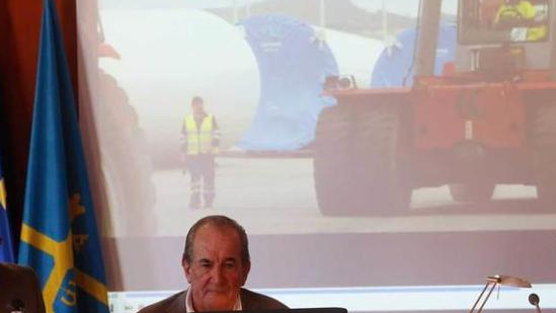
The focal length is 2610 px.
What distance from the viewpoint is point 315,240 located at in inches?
463

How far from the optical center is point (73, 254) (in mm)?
11734

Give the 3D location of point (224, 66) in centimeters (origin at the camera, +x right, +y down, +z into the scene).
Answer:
(-24, -41, 1190)

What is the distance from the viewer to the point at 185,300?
9.28m

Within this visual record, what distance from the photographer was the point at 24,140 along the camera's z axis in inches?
477

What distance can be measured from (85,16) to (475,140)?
186 centimetres

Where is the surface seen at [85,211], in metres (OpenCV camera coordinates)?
(-0.87, 0.25, 11.75)

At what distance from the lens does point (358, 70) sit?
462 inches

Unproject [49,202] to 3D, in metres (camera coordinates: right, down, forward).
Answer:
(-1.02, 0.20, 11.60)

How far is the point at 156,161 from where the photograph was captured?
11.9 m

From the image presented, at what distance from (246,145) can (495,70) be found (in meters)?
1.18

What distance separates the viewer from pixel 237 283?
9345mm

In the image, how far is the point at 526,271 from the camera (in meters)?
11.6

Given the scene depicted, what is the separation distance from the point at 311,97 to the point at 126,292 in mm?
1223

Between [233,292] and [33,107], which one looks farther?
[33,107]

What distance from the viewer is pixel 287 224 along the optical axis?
465 inches

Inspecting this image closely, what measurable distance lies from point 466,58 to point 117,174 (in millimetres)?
1675

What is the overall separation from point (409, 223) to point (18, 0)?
209 cm

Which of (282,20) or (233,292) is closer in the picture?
(233,292)

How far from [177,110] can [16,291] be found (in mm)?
2944
